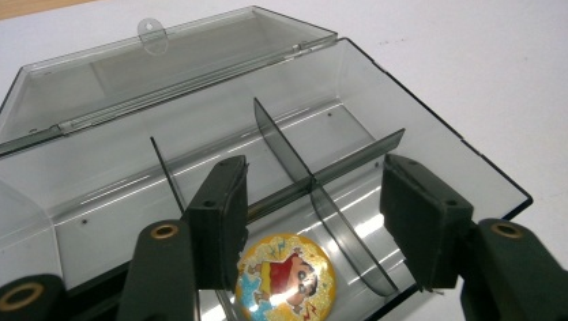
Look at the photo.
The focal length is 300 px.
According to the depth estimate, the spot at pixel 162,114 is 14.5 centimeters from the camera.
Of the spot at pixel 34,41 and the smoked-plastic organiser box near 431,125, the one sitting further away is the spot at pixel 34,41.
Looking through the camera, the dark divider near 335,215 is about 13.2 centimeters away.
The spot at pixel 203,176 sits 16.4 centimeters from the camera.
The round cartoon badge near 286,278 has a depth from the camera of 13.0 centimeters.
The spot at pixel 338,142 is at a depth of 18.2 centimeters.
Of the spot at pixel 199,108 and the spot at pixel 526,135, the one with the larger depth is the spot at pixel 526,135.
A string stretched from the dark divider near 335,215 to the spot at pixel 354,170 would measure 4.3 centimeters.
